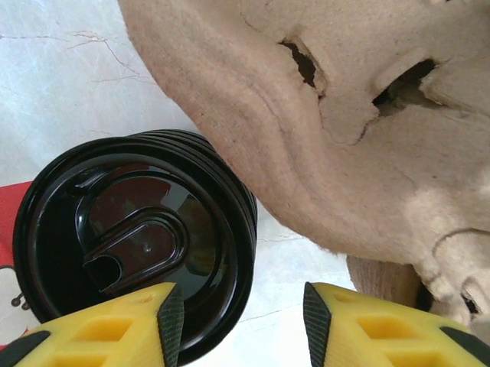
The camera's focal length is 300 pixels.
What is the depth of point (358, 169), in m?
0.082
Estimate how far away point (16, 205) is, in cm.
14.8
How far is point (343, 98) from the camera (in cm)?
9.5
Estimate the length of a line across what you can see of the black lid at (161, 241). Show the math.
Actual size: about 8.8 cm
Edges: (24, 199), (252, 269)
Size in the image = sqrt((252 - 24)^2 + (269 - 199)^2) = 239 px
